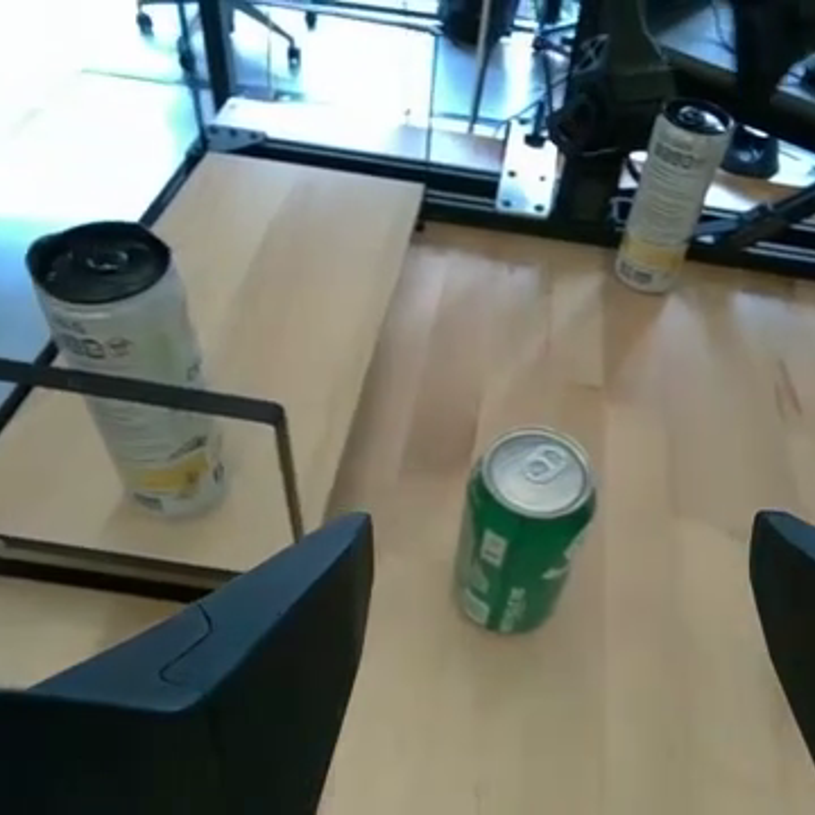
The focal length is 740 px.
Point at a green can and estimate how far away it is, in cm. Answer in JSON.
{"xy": [533, 483], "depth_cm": 35.0}
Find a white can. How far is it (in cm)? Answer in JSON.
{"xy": [689, 132], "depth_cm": 55.6}
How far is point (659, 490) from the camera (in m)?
0.514
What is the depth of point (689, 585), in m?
0.465
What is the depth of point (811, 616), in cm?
8.7
